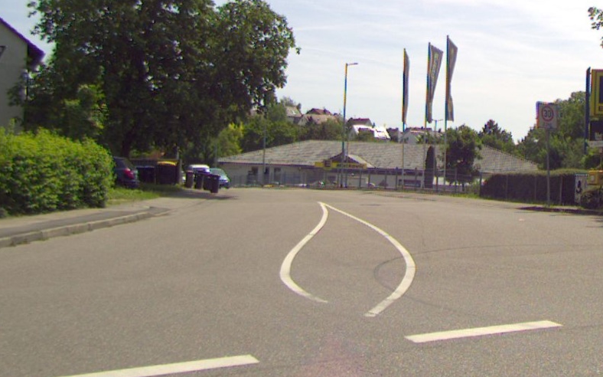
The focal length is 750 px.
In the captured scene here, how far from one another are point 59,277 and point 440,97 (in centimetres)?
3077

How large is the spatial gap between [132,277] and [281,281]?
6.14 ft

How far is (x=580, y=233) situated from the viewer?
1439 centimetres

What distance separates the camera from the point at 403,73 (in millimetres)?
43847

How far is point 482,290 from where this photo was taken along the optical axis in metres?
8.39

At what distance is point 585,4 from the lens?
79.9 feet

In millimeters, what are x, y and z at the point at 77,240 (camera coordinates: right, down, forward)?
(-3678, 833, 13484)

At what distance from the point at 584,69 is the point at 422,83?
8.67 metres

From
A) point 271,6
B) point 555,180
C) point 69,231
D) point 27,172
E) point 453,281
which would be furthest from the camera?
point 271,6

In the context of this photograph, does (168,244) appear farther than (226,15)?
No

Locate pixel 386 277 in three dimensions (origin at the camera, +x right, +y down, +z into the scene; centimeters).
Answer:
(106, 104, 922)

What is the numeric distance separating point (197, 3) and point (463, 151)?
106ft

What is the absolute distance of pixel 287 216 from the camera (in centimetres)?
1845

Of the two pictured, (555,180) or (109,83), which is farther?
(109,83)

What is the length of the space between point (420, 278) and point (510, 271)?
1.32m

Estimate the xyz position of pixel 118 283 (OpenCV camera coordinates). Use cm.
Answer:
(-199, 101, 888)

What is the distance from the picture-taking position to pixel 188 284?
8867mm

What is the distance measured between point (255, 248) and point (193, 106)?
23134 mm

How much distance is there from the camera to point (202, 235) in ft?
47.0

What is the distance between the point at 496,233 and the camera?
14424 mm

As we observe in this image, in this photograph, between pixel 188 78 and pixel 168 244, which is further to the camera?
pixel 188 78

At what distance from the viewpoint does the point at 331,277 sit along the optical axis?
923cm

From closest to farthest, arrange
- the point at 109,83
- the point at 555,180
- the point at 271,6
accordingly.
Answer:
the point at 555,180, the point at 109,83, the point at 271,6
